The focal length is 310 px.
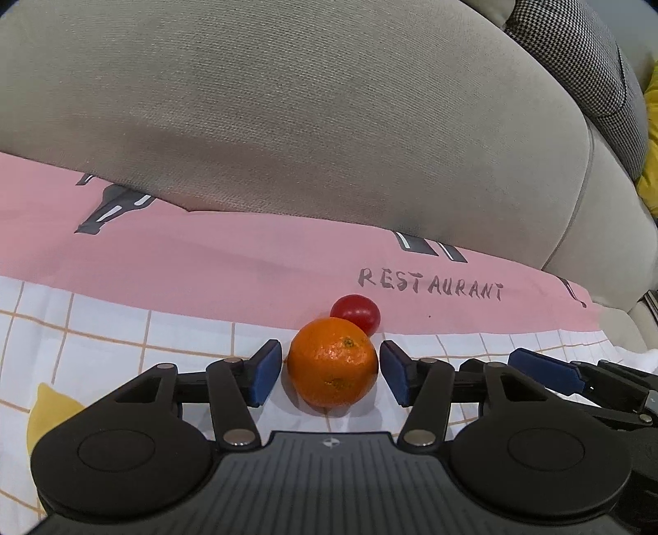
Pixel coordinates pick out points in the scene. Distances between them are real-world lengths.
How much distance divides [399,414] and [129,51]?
323 mm

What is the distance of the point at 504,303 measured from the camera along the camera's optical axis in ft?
0.898

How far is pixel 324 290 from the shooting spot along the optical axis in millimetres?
205

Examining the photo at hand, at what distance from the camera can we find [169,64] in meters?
0.171

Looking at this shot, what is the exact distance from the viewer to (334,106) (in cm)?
22.1

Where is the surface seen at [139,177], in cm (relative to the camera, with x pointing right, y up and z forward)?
(-16.1, 8.1, 21.4)

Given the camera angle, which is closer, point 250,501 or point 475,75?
point 250,501

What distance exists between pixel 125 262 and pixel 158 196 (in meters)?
0.102

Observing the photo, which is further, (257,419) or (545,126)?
(545,126)

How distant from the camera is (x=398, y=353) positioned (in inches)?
4.95

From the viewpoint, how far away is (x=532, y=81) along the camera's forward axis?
248mm

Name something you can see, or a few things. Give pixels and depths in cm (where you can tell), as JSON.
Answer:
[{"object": "orange", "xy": [332, 366], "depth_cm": 13.3}, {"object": "beige sofa backrest", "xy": [329, 124], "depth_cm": 22.8}, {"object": "small red fruit", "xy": [356, 313]}, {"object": "checked cloth", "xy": [123, 329], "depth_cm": 13.2}, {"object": "checked cushion", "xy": [584, 54]}]

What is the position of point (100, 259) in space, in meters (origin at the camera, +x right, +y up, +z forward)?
(-0.133, 0.008, 0.141)

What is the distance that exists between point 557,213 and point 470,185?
0.185 meters

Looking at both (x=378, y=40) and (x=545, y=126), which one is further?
(x=545, y=126)

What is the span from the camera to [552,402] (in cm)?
6.1

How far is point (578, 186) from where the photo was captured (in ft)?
1.091

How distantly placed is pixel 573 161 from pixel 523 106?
141mm
